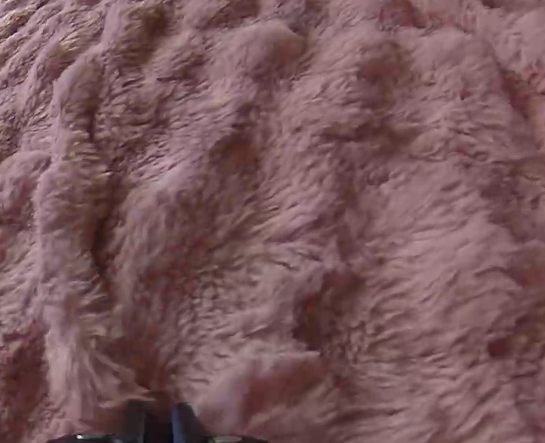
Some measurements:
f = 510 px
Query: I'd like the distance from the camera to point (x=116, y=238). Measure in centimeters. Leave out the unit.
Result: 21
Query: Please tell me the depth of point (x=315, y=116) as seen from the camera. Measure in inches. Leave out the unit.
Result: 10
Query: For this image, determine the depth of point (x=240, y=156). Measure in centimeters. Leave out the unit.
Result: 24
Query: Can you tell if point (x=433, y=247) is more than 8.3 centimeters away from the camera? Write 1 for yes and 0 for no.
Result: 1
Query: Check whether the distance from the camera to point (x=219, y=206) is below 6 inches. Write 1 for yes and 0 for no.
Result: 0
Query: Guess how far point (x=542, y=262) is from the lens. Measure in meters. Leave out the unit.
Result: 0.16
